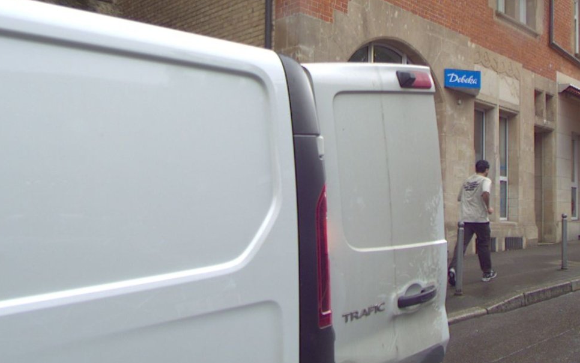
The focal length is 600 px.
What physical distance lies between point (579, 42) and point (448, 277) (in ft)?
37.2

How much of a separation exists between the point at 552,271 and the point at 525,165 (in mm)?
4783

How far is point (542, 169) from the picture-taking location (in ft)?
50.3

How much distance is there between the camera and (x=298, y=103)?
173cm

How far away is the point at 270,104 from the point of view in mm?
1680

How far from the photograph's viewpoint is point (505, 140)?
13874mm

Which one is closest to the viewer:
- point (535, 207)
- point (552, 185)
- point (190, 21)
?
point (190, 21)

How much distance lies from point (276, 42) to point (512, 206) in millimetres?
12974

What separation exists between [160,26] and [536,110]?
14.3m

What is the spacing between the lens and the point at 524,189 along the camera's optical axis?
13708 mm

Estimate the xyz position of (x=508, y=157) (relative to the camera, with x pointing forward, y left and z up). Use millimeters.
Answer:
(13750, -4985, 520)

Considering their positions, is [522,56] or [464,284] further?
[522,56]

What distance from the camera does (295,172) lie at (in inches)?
68.2

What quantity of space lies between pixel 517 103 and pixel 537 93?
128cm

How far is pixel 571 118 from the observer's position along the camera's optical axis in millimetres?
15722

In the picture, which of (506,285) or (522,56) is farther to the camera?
(522,56)

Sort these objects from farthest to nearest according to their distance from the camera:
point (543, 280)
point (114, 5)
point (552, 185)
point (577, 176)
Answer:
point (577, 176) → point (552, 185) → point (543, 280) → point (114, 5)

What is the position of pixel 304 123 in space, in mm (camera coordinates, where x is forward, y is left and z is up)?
(1954, -46, 183)

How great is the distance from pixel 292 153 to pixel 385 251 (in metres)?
7.71

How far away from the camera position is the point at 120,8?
1.48m

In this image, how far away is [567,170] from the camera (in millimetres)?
15455

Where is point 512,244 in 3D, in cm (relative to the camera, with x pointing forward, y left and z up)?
(1350, -499, -137)

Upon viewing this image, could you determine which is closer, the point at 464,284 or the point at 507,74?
the point at 464,284
